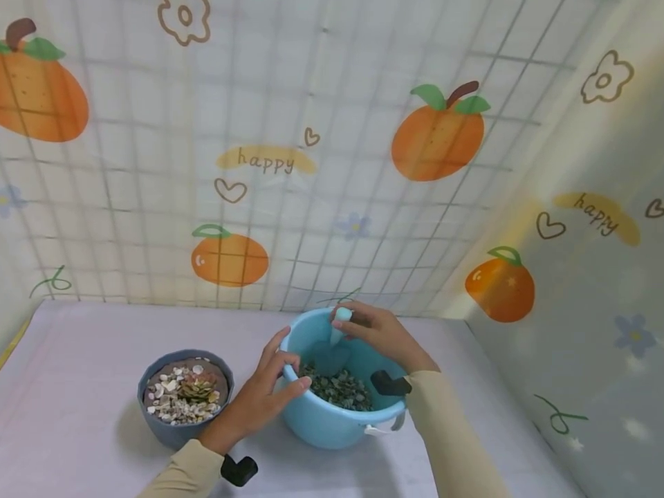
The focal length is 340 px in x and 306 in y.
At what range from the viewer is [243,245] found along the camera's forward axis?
25.84 inches

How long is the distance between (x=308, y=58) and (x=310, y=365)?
0.57 metres

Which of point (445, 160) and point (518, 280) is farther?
point (518, 280)

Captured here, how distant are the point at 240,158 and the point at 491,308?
66.6 cm

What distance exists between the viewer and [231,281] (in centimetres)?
72.1

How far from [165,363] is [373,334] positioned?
335 millimetres

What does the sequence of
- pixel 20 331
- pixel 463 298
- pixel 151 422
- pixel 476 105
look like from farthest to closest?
1. pixel 463 298
2. pixel 20 331
3. pixel 476 105
4. pixel 151 422

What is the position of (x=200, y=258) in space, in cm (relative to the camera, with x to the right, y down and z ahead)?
(-26.7, 2.1, 66.4)

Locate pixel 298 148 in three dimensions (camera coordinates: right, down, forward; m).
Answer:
(-0.054, -0.178, 0.544)

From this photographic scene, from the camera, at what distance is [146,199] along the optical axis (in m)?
0.57

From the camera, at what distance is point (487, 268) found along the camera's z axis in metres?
0.82

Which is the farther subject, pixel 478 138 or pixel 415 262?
pixel 415 262

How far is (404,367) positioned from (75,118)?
61.1 centimetres

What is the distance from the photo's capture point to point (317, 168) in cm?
57.1

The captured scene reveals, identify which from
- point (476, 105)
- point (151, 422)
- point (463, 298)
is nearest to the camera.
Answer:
point (151, 422)

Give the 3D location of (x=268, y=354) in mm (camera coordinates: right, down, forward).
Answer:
(-95, 175, 503)

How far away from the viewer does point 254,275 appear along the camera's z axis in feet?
2.36

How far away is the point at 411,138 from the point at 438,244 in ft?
0.91

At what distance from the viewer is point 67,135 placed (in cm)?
46.8

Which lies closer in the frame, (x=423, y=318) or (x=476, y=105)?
(x=476, y=105)

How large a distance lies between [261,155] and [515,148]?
418 millimetres

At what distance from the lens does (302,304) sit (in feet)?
2.63

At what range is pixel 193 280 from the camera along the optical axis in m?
0.71
